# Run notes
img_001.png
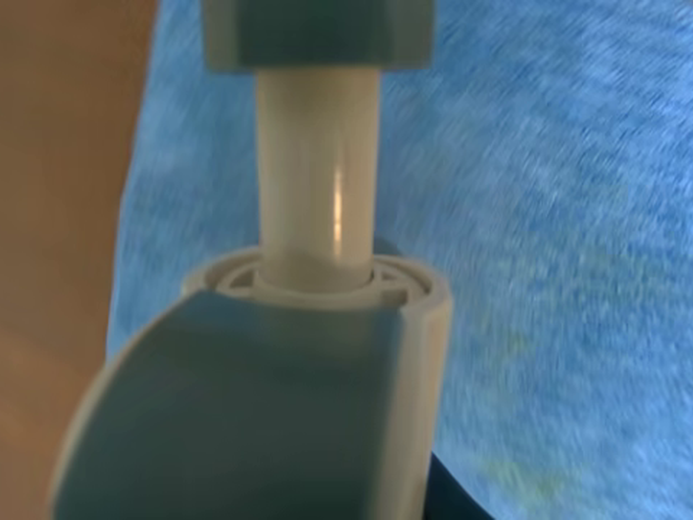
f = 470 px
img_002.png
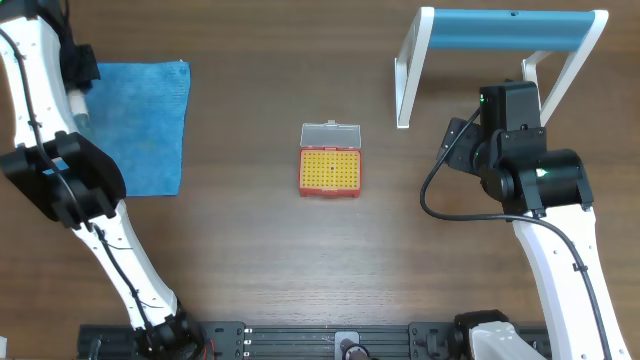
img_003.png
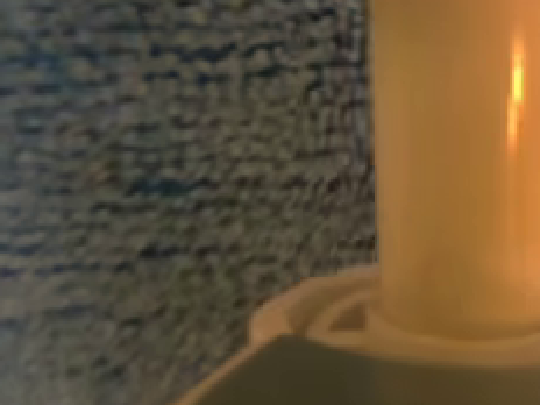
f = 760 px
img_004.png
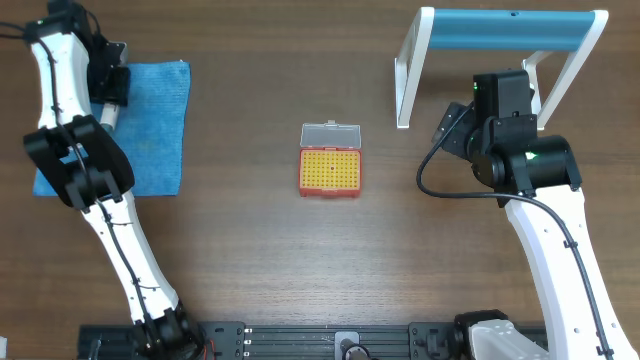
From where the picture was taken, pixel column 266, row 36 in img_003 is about 0.09 metres away.
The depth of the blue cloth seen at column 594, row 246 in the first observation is 0.19 metres.
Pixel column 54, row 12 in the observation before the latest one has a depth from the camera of 0.10 metres.
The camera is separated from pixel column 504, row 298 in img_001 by 0.20 metres.
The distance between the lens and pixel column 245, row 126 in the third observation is 0.09 metres.
